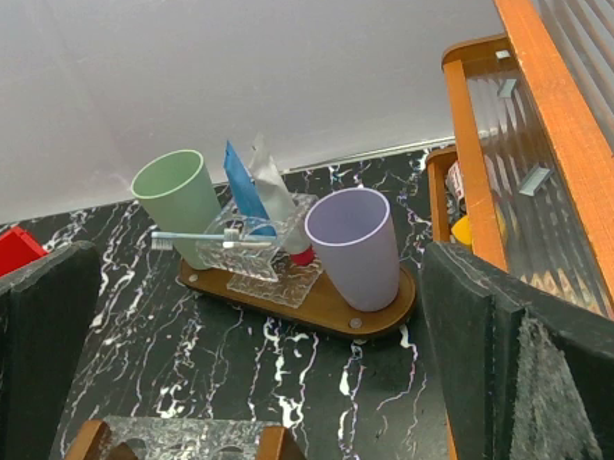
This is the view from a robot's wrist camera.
Q: Shifting the lilac cup seen at (369, 246) which way, right or left in the camera view, would widen the horizontal gap between it and the green cup seen at (174, 191)? Format: JSON
A: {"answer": "right"}
Q: If the image is split into two equal columns numbered 0 and 1 from the left, which holds the green cup seen at (174, 191), column 0 or column 1? Format: JSON
A: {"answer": "column 0"}
